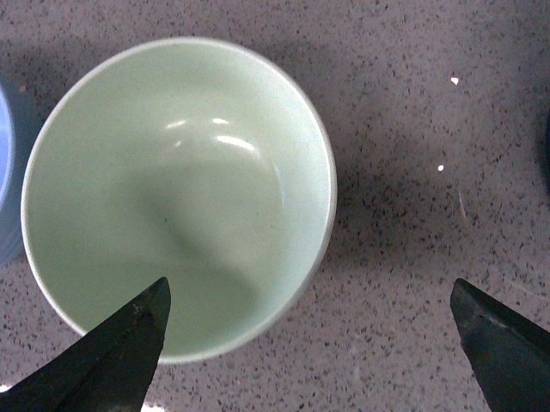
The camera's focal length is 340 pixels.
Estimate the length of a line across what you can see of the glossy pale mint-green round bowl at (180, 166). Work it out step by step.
Physical span ≈ 12.6 cm
Edge pixels: (34, 145), (325, 248)
Span in the image = √((325 − 34)² + (248 − 145)²) = 309 px
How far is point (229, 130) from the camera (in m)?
0.180
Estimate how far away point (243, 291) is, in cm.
17.4
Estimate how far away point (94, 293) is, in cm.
14.9
